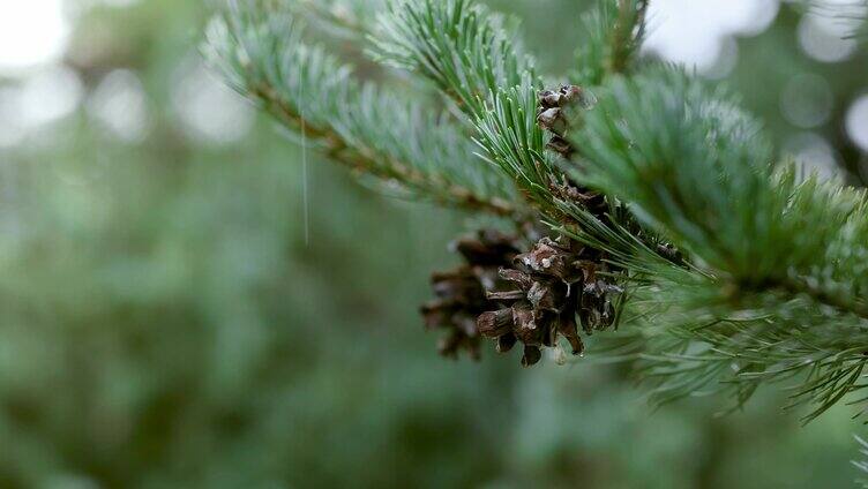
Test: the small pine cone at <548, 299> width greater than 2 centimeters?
yes
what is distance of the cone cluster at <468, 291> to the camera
around 47.7 centimeters
